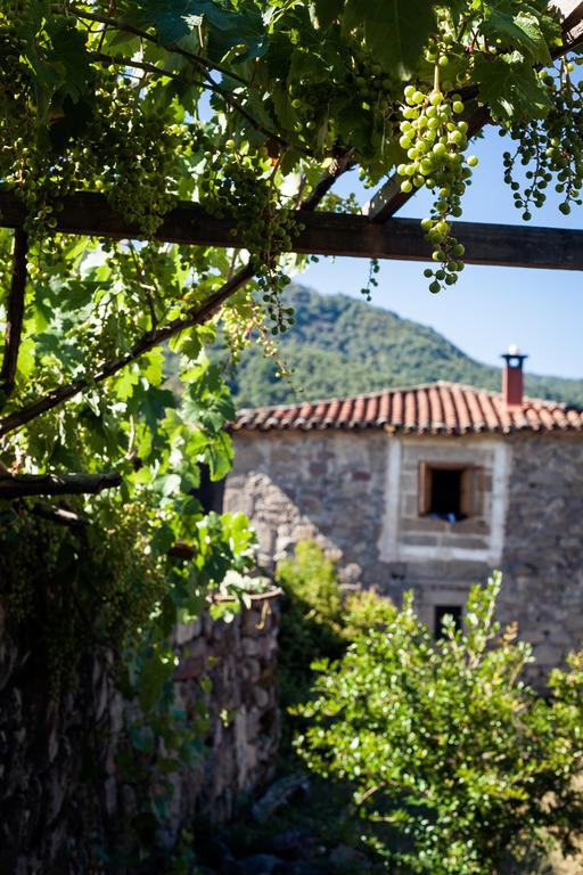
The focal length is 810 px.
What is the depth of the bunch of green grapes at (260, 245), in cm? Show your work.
Edges: (227, 165), (211, 316)
Real span ≈ 25.7 cm
Span in pixels = sqrt((227 - 211)^2 + (316 - 165)^2) = 152 px
Depth = focal length * real span / span in pixels = 810 * 25.7 / 152 = 137.0 cm
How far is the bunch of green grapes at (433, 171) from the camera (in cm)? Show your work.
Edges: (447, 97), (429, 291)
Real span ≈ 24.0 cm
Span in pixels = sqrt((447 - 429)^2 + (291 - 97)^2) = 195 px
Depth = focal length * real span / span in pixels = 810 * 24.0 / 195 = 99.7 cm
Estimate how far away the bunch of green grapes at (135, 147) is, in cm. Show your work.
Edges: (133, 88), (133, 220)
Real span ≈ 22.8 cm
Span in pixels = 220 - 88 = 132 px
Depth = focal length * real span / span in pixels = 810 * 22.8 / 132 = 139.9 cm
